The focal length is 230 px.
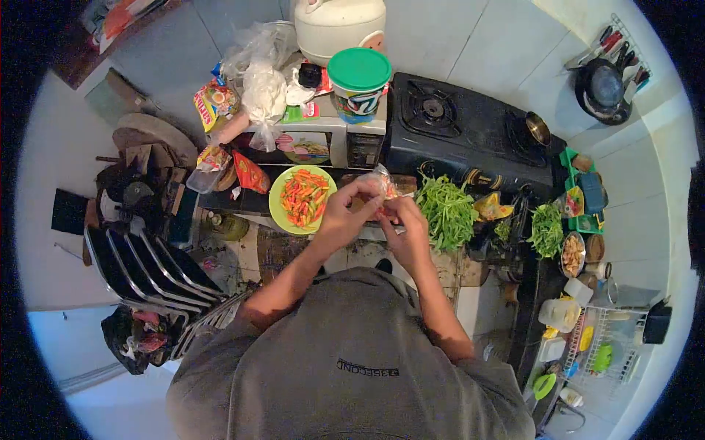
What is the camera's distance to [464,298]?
1.462 meters

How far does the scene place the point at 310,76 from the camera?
463 mm

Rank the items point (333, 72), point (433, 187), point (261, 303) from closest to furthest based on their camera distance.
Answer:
point (333, 72) < point (261, 303) < point (433, 187)

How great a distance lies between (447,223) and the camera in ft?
2.019

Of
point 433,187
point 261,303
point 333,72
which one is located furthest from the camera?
point 433,187

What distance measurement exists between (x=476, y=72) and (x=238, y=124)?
0.871m

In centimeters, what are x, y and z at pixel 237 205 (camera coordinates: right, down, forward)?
(-83.8, -9.0, 137.0)

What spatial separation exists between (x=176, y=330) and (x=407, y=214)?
0.982 meters

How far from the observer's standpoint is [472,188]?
711 millimetres

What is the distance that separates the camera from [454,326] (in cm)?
38.2

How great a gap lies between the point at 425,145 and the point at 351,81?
1.354 feet

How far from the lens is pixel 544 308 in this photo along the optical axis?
688mm

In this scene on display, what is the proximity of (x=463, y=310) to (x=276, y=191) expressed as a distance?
4.964 feet

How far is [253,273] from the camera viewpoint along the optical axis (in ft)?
4.780

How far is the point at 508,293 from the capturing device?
1.347 meters

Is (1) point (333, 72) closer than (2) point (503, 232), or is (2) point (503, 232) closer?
(1) point (333, 72)

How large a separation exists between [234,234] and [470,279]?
169.9 cm

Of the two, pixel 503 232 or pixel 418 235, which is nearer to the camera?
pixel 418 235

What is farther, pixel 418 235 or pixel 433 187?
pixel 433 187

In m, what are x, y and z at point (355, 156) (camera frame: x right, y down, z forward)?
(-0.015, -0.177, 0.630)

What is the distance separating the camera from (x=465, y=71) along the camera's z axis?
0.685 meters

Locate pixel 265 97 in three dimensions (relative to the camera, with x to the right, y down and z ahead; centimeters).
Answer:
(-20.6, -26.1, 40.3)

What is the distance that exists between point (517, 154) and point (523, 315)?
1236 millimetres
